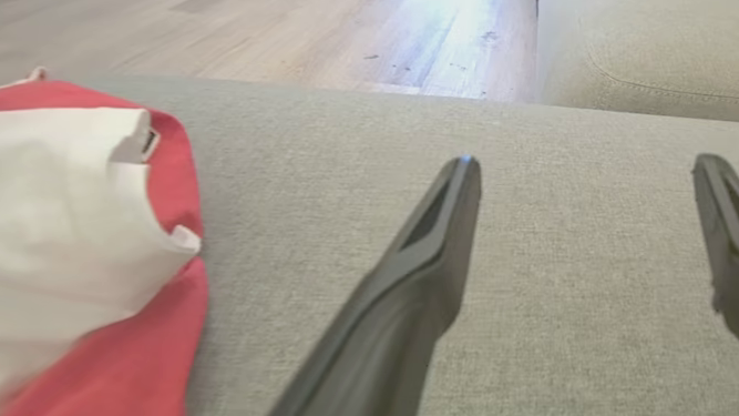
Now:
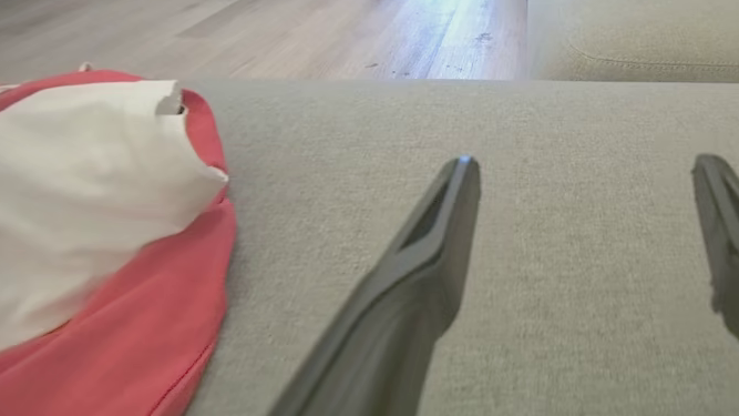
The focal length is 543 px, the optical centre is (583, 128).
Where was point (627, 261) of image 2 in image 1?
[695, 379]
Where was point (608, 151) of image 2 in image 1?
[658, 215]
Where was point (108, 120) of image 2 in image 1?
[46, 167]
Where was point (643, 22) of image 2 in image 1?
[672, 45]
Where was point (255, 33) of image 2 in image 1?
[252, 13]
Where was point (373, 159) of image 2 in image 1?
[382, 208]
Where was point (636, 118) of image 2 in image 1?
[684, 170]
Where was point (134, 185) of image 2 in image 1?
[74, 260]
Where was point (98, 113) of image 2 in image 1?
[34, 157]
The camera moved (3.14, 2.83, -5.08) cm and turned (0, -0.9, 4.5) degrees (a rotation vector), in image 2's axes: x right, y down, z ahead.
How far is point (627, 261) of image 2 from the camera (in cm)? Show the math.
Match in image 1: (695, 379)
Lens distortion: small
With the camera's turn undone = (695, 379) rotated by (0, 0.9, -4.5) degrees = (723, 370)
Shift in y = 370 - 261 = 109 px
Pixels from centre = 370 - 128 = 242 px
Depth = (focal length * move down - pixels from centre * move ahead) / shift = (543 * 2.83 - 242 * (-5.08)) / 109 = (1536.69 - (-1229.36)) / 109 = 2766.05 / 109 = 25.4 cm
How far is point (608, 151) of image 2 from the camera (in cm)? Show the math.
Match in image 1: (658, 215)
Lens distortion: small
With the camera's turn undone = (658, 215) rotated by (0, 0.9, -4.5) degrees = (673, 209)
Shift in x = 673 - 608 = 65 px
Pixels from centre = 673 - 583 = 90 px
Depth = (focal length * move right - pixels from centre * move ahead) / shift = (543 * 3.14 - 90 * (-5.08)) / 65 = (1705.02 - (-457.2)) / 65 = 2162.22 / 65 = 33.3 cm
